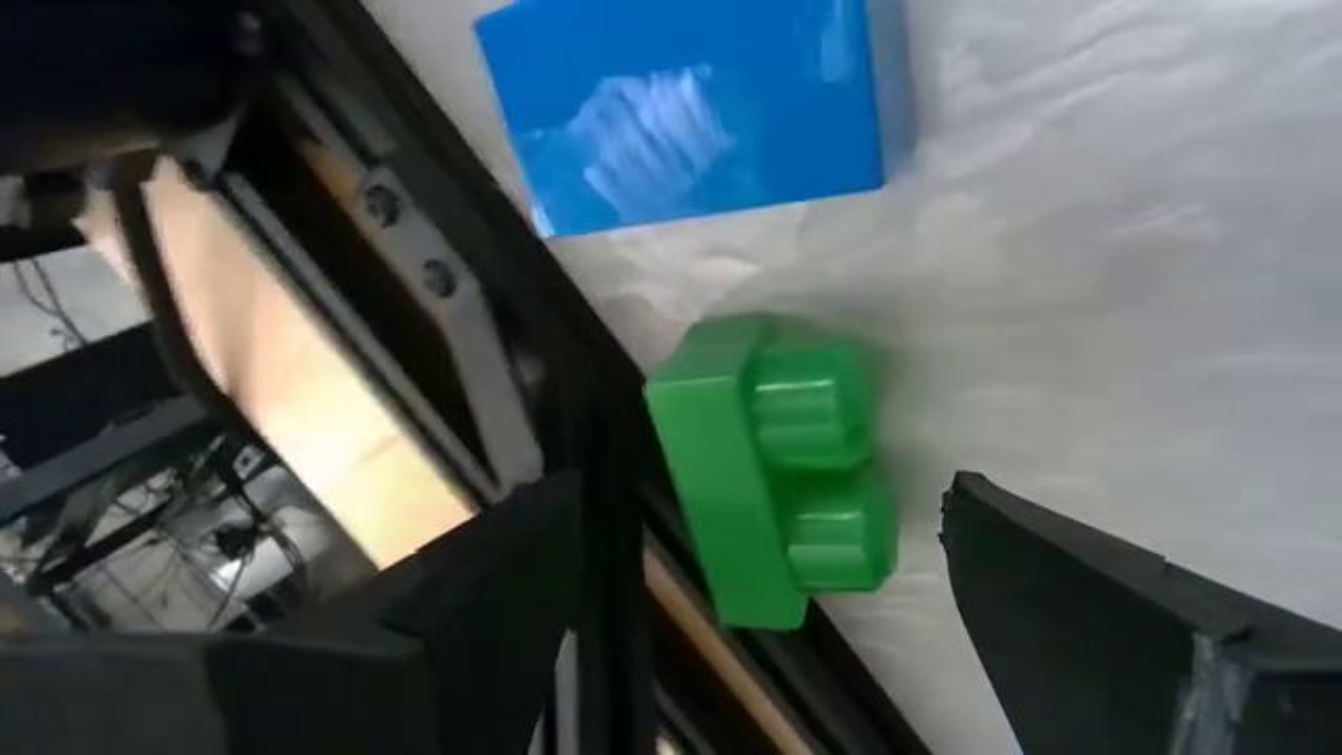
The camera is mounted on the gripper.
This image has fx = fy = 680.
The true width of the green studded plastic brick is 40 mm.
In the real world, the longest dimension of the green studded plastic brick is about 61 mm.
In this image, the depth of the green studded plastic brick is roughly 129 mm.
